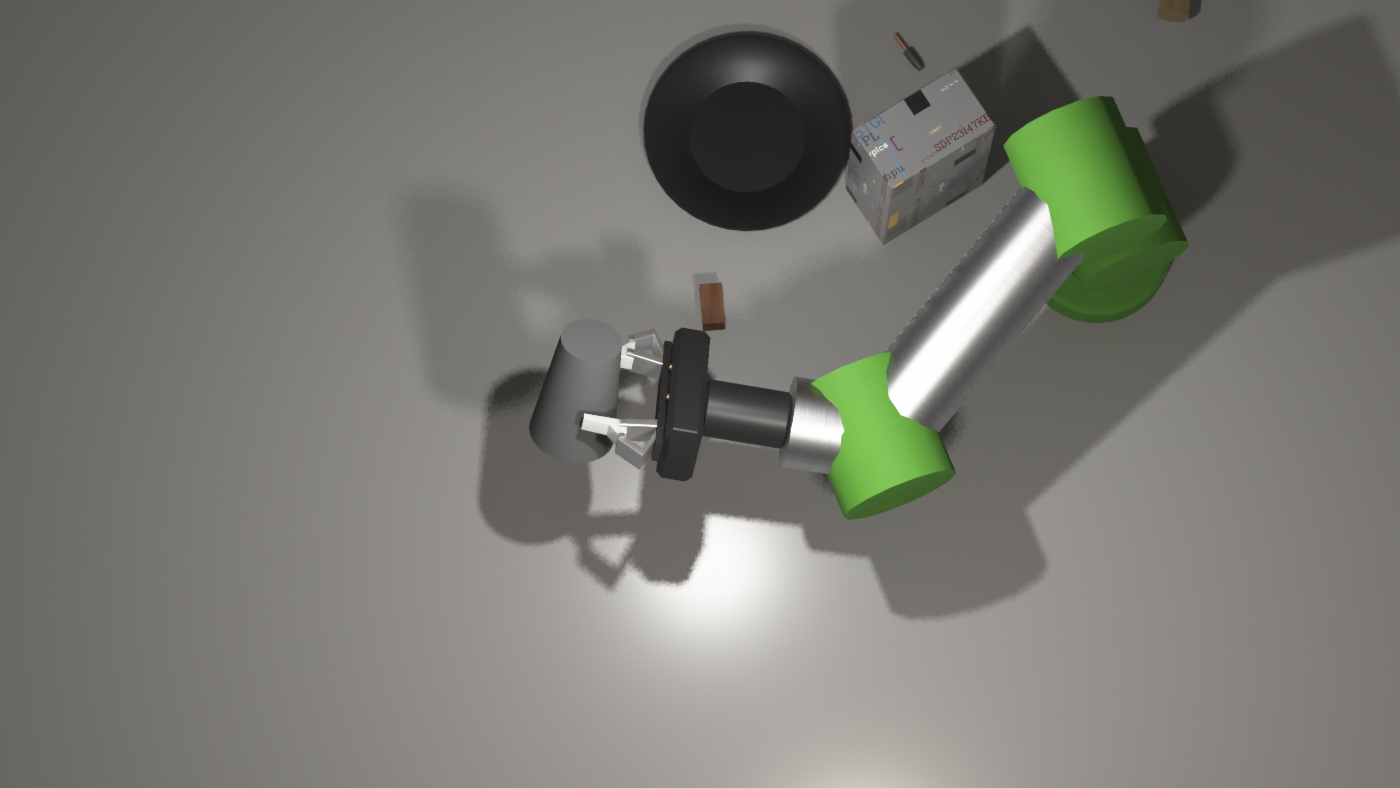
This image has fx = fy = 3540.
**How far would I have to move to get from the plate @ (x=747, y=132) to the cup @ (x=578, y=392) in a straight line? Reply in plain English.**
They're about 0.39 m apart.

**What distance separates the plug @ (x=909, y=54) from the camera? Reply in plain English.**
The camera is 3.02 m from the plug @ (x=909, y=54).

**I'd like the distance from the camera to pixel (x=719, y=313). Reply in plain English.**
The depth is 2.95 m.

**How far is the cup @ (x=578, y=392) from where the picture was taken? Reply in plain English.**
2.72 m from the camera.

**The plate @ (x=747, y=132) is how far from the camera? Reply in plain English.**
Depth: 3.01 m.

**the depth at the box @ (x=919, y=155)? Reply in plain English.**
2.83 m or so.

